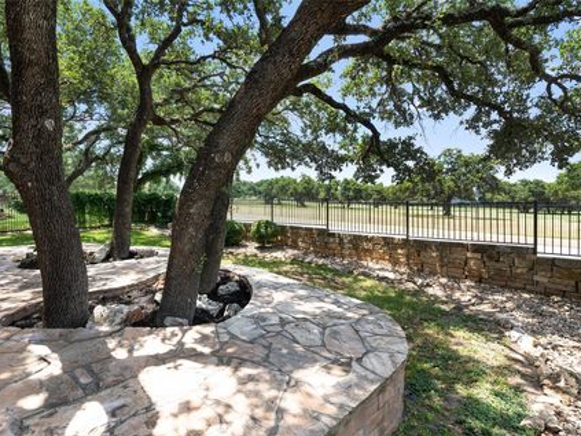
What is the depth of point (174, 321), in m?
3.385
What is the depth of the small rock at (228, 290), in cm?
473.0
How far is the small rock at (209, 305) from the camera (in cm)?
405.5
